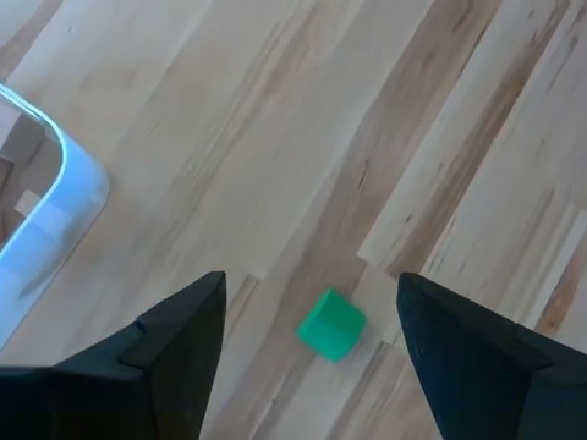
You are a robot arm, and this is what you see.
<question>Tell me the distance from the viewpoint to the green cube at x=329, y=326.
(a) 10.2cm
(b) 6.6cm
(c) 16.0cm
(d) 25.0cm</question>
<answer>(d)</answer>
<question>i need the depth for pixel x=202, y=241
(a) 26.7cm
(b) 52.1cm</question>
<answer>(a)</answer>
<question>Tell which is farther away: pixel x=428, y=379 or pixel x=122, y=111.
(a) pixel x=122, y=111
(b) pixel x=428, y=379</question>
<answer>(a)</answer>
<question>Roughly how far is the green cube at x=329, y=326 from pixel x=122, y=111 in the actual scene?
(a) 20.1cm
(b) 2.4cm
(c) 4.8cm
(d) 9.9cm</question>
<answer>(a)</answer>
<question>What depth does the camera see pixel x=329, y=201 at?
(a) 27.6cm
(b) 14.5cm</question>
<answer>(a)</answer>
